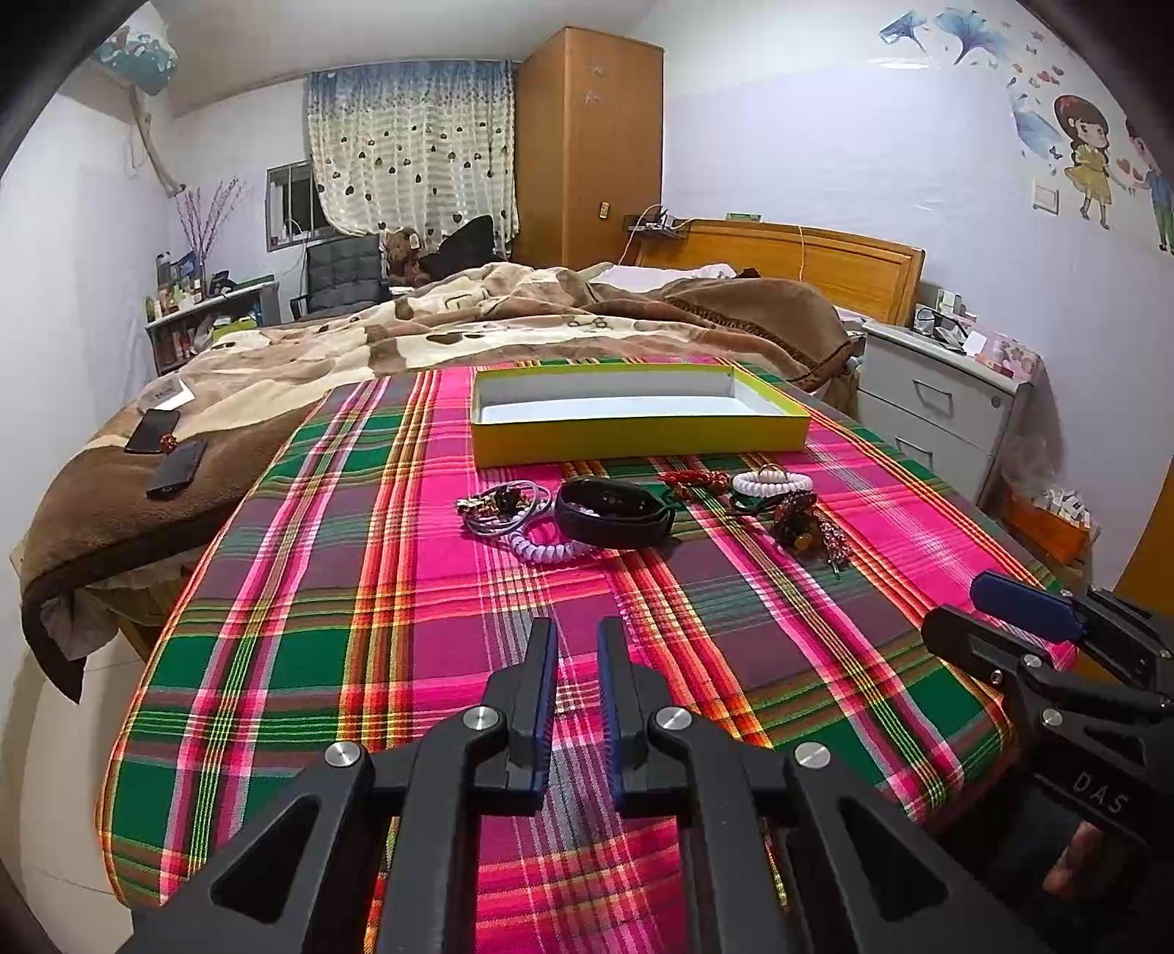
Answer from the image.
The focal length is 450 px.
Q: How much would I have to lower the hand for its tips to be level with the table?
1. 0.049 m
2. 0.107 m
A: 1.
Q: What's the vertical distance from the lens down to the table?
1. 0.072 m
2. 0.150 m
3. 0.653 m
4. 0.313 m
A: 2.
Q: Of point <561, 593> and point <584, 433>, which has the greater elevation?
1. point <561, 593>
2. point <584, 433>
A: 2.
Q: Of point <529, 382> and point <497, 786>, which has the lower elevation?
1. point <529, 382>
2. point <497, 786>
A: 1.
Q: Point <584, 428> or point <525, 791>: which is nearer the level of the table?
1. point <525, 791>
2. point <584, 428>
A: 2.
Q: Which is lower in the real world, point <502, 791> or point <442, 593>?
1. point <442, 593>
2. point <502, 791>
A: 1.
